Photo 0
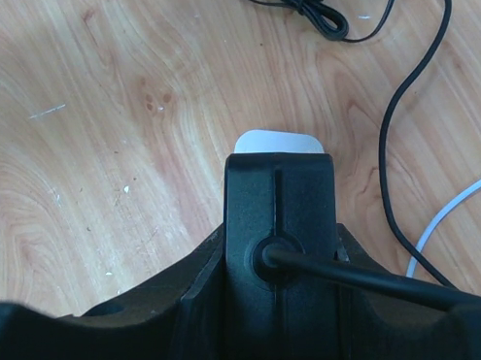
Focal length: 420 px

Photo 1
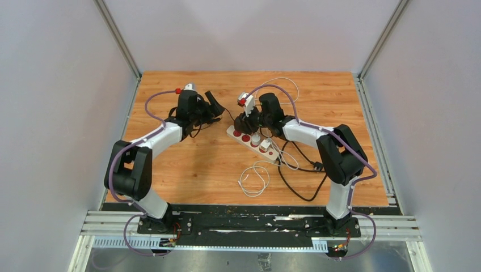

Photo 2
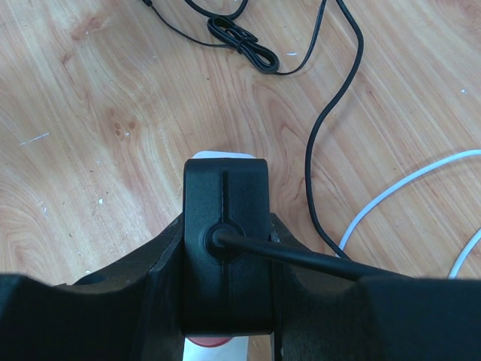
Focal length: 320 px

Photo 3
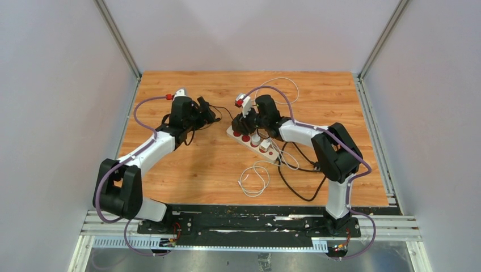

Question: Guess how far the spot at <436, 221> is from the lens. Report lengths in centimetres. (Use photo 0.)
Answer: Roughly 21.5 centimeters

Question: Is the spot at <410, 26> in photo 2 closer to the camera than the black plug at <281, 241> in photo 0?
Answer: No

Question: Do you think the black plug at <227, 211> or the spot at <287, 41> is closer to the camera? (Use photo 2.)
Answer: The black plug at <227, 211>

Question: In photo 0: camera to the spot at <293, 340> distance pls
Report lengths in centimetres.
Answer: Roughly 9.9 centimeters

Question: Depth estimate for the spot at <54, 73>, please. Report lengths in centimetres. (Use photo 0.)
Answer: Roughly 27.4 centimeters

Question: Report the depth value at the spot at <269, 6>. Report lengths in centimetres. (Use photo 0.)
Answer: Roughly 25.8 centimeters

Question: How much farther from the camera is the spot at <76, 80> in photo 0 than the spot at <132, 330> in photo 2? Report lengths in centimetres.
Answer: 20.9 centimeters

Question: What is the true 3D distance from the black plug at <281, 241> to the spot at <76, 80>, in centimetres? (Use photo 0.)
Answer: Roughly 21.0 centimeters

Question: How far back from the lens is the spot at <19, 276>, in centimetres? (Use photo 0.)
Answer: Roughly 25.1 centimeters

